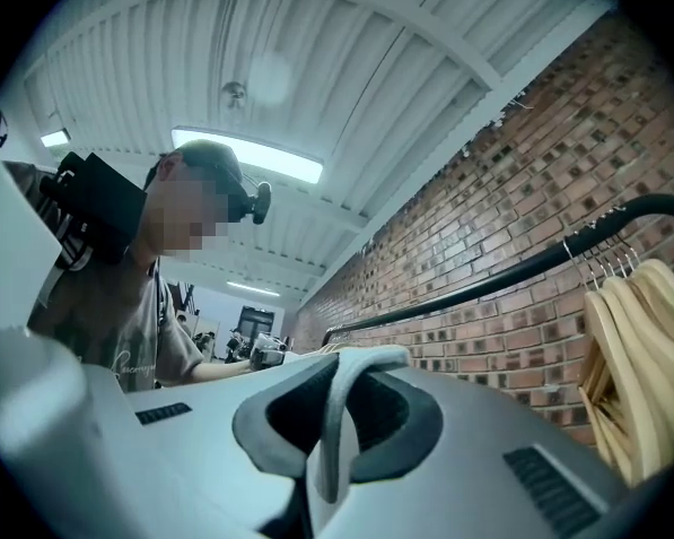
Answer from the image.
Prompt: Tell me by how much the point at (272, 217) is farther from the camera than the point at (391, 338). (Unit: millimeters) Reply in plain English.
Response: The distance from the camera to the point at (272, 217) exceeds that to the point at (391, 338) by 1197 millimetres.

Prompt: Between the point at (408, 198) and the point at (272, 217), what's the distance? (Unit: millimeters) Reply in plain English.
Response: A string stretched from the point at (408, 198) to the point at (272, 217) would measure 1699 millimetres.

Prompt: From this vantage point, how far off is the point at (327, 242)? (Unit: millimeters) Reply in plain English.
Response: The point at (327, 242) appears at a camera distance of 2492 millimetres.

Prompt: Tell me which of the point at (255, 350) and the point at (366, 234) sits nearer to the lens. Reply in plain English.
Response: Checking the point at (255, 350) against the point at (366, 234), the one with less depth is the point at (255, 350).

